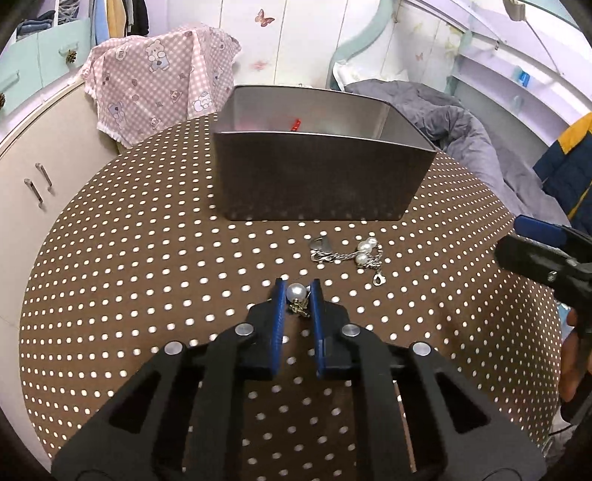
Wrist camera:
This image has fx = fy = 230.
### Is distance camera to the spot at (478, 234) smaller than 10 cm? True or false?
False.

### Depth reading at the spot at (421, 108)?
Roughly 94.4 cm.

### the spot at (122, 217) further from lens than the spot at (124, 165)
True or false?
False.

